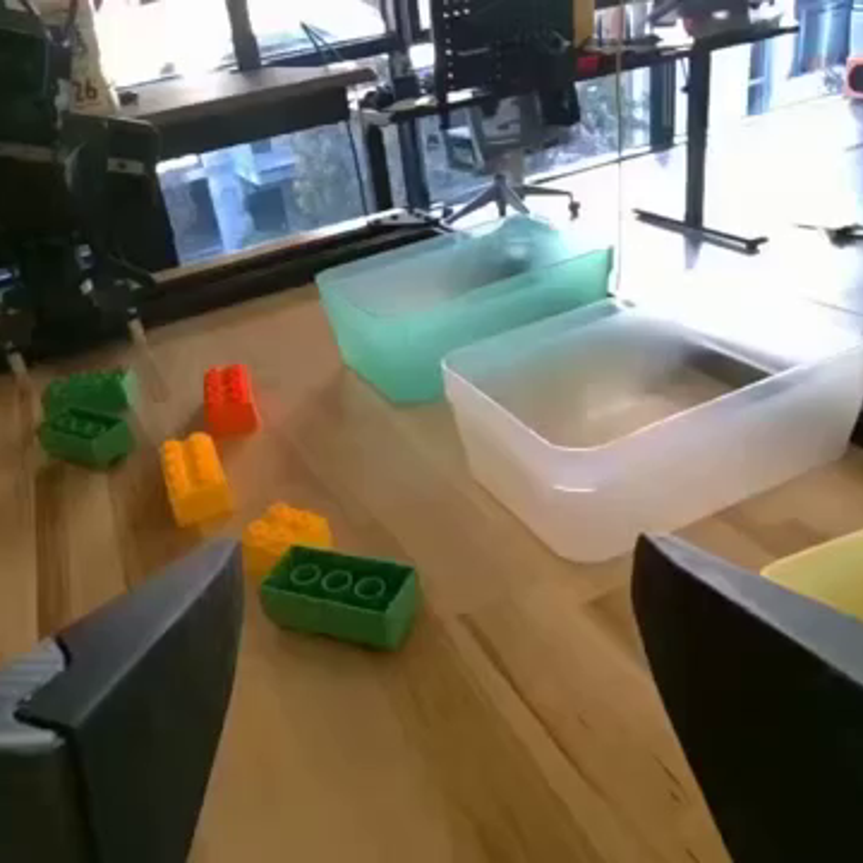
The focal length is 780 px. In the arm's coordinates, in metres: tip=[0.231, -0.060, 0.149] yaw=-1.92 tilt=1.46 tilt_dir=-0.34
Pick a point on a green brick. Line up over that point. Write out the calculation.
Green brick: at (344, 598)
Where the gripper would land: below the picture
Error right in the picture ≈ -0.045 m
Error up in the picture ≈ 0.172 m
Picture right, in the arm's axes = (cos(yaw), sin(yaw)) = (cos(-1.92), sin(-1.92)) = (-0.342, -0.940)
Picture up, in the arm's axes = (-sin(yaw), cos(yaw)) = (0.940, -0.342)
Move = error right × picture right + error up × picture up = -0.045 × (-0.342, -0.940) + 0.172 × (0.940, -0.342) = (0.177, -0.017) m
Target = tip + move = (0.231, -0.060) + (0.177, -0.017) = (0.408, -0.077) m
Distance to move = √(0.177² + (-0.017)²) = 0.178 m
Lined up before moving (within 0.02 m)? 0.178 ≥ 0.02, so no
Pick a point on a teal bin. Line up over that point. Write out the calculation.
Teal bin: at (401, 332)
Where the gripper would land: below the picture
Error right in the picture ≈ -0.007 m
Error up in the picture ≈ 0.369 m
Picture right, in the arm's axes = (cos(yaw), sin(yaw)) = (cos(-1.92), sin(-1.92)) = (-0.342, -0.940)
Picture up, in the arm's axes = (-sin(yaw), cos(yaw)) = (0.940, -0.342)
Move = error right × picture right + error up × picture up = -0.007 × (-0.342, -0.940) + 0.369 × (0.940, -0.342) = (0.349, -0.120) m
Target = tip + move = (0.231, -0.060) + (0.349, -0.120) = (0.580, -0.180) m
Distance to move = √(0.349² + (-0.120)²) = 0.369 m
Lined up before moving (within 0.02 m)? 0.369 ≥ 0.02, so no
